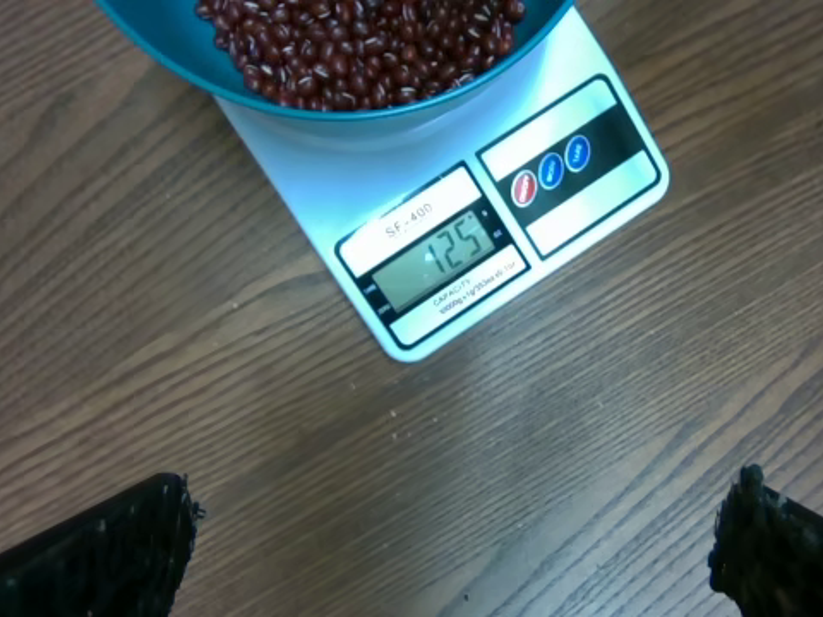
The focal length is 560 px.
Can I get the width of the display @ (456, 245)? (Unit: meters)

About 0.020 metres.

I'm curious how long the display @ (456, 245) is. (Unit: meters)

About 0.052 metres.

